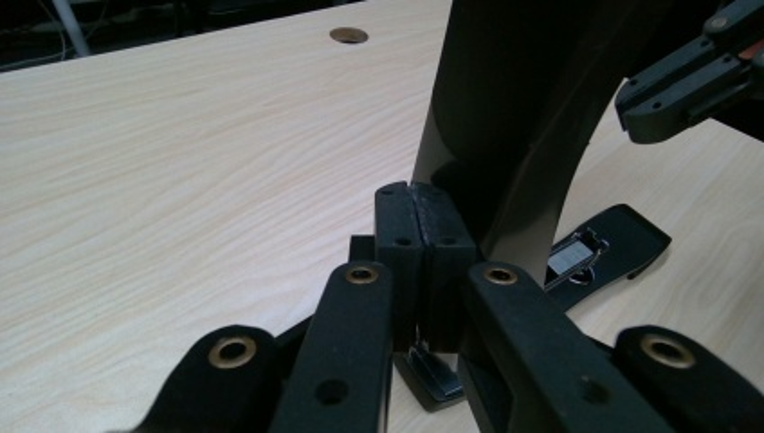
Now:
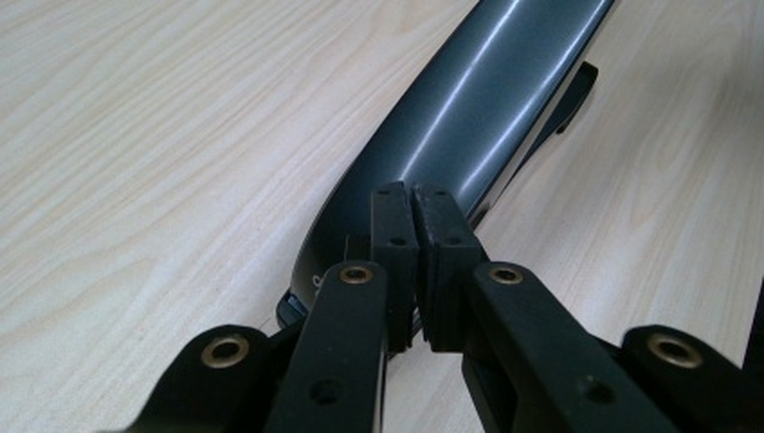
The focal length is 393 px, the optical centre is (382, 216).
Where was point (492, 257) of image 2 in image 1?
hidden
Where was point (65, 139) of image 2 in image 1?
[260, 199]
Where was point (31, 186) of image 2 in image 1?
[235, 225]
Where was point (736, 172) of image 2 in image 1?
out of view
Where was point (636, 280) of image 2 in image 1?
hidden
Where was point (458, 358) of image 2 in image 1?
hidden
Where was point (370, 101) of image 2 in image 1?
hidden
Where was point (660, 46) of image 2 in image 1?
[704, 212]
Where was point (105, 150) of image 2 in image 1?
[284, 211]
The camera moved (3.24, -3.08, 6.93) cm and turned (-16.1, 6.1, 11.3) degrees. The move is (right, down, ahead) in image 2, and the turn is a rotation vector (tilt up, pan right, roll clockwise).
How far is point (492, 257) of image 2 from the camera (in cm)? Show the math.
Match in image 1: hidden, so can't triangulate
Depth by eye ≈ 18.8 cm
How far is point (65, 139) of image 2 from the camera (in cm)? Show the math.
Match in image 1: (260, 199)
Lens distortion: small
With the camera's turn undone = (260, 199) rotated by (16.1, -6.1, -11.3) degrees = (193, 113)
Parallax in x = 193 - 65 = 128 px
Pixels from centre = 193 - 382 = -189 px
Depth = (focal length · move right - pixels from centre · move ahead) / parallax = (393 · 3.24 - (-189) · 6.93) / 128 = (1273.32 - (-1309.77)) / 128 = 2583.09 / 128 = 20.2 cm
